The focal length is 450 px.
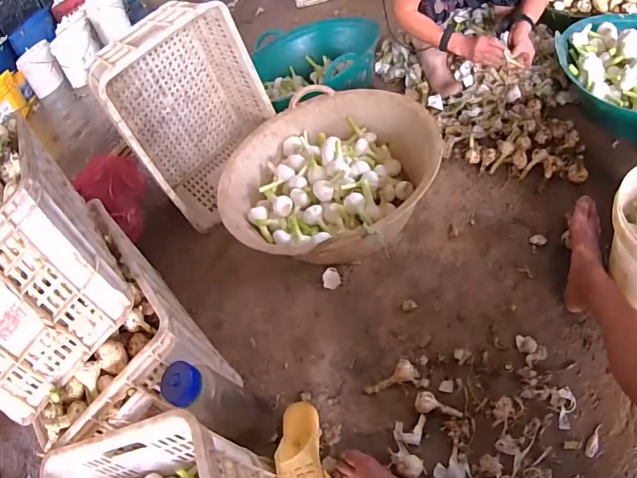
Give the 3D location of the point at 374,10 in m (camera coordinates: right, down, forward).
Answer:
(0.240, -1.133, 2.026)

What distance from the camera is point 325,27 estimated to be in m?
1.658

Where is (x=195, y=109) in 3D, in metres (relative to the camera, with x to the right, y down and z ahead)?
(-0.407, -0.402, 1.370)

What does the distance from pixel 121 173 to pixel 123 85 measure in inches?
9.83

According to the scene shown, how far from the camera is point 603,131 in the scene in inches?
39.89

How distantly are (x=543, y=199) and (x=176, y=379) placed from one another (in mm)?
882

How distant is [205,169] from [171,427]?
99.2cm

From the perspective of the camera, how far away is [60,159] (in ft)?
7.558

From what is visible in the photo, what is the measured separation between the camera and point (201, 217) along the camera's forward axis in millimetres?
1281

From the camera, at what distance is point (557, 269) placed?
84.6cm

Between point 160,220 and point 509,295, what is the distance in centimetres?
117.4

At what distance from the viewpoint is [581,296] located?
0.757 metres

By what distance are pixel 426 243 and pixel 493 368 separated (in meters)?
0.334

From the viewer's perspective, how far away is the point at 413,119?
1.061 metres

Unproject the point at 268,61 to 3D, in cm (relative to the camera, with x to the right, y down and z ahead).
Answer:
(-22.5, -70.7, 171.8)

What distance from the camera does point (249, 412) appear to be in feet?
2.440

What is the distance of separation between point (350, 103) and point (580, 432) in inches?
38.90

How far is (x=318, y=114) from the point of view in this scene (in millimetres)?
1247
